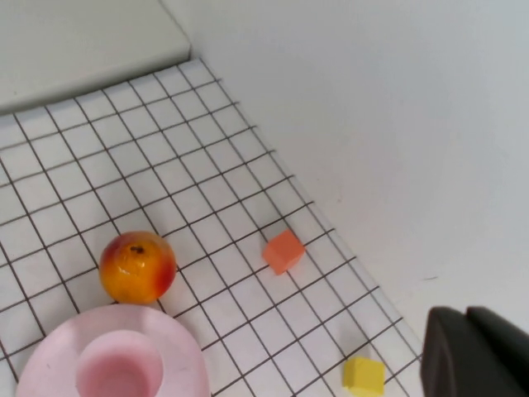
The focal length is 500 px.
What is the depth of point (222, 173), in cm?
70.9
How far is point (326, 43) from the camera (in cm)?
53.9
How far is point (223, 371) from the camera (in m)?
0.576
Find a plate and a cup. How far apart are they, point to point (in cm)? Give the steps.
Plate: pixel (178, 351), depth: about 55.9 cm
Cup: pixel (116, 372), depth: about 51.9 cm
Offset across the image: about 5.7 cm
Depth offset = 55.9 - 51.9 = 4.0 cm
Distance = sqrt(offset across the image^2 + depth offset^2) = sqrt(5.7^2 + 4.0^2) = 7.0 cm
